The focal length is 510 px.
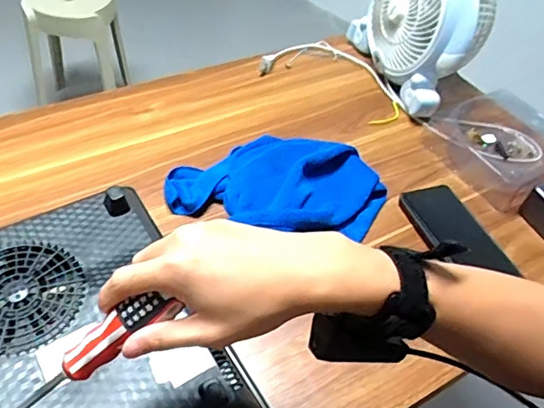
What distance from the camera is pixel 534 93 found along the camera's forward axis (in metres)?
0.801

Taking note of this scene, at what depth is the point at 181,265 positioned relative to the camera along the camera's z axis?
12.35 inches

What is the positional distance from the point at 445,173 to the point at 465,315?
460 millimetres

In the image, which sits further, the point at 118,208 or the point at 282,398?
the point at 118,208

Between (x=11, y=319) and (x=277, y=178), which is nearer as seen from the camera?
(x=11, y=319)

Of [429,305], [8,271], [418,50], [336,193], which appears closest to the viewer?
[429,305]

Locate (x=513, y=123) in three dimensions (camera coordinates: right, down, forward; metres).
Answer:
(0.407, -0.137, 0.877)

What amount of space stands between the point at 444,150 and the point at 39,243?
580mm

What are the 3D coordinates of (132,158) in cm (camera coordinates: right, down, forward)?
(-19.2, -6.3, 69.5)

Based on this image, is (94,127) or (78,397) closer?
(78,397)

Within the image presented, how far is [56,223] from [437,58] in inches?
23.25

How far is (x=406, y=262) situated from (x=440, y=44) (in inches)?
21.01

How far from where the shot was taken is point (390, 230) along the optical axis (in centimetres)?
69.1

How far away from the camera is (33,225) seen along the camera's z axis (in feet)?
1.802

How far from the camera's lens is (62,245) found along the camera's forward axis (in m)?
0.536

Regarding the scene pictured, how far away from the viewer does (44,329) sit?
1.522ft

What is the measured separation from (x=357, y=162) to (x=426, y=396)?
30.4 centimetres

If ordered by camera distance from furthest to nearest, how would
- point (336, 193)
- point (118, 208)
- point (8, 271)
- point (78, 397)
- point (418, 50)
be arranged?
point (418, 50) → point (336, 193) → point (118, 208) → point (8, 271) → point (78, 397)

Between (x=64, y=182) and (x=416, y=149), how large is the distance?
0.516m

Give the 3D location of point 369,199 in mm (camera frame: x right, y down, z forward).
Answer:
(126, -7, 669)

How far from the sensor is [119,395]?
0.431m

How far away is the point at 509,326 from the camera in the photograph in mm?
347

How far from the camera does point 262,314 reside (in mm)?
319
